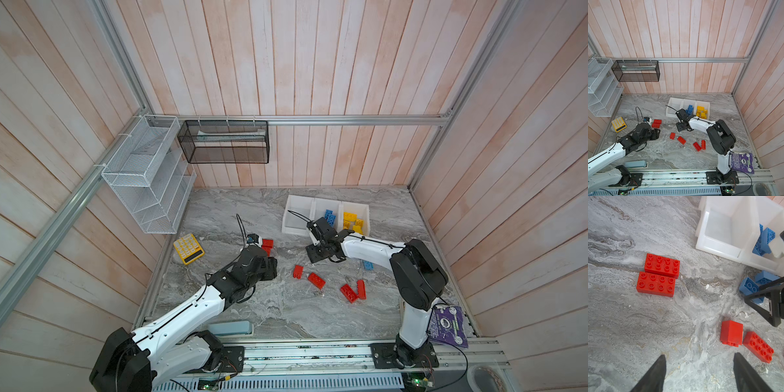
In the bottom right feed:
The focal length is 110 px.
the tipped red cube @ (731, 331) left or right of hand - right
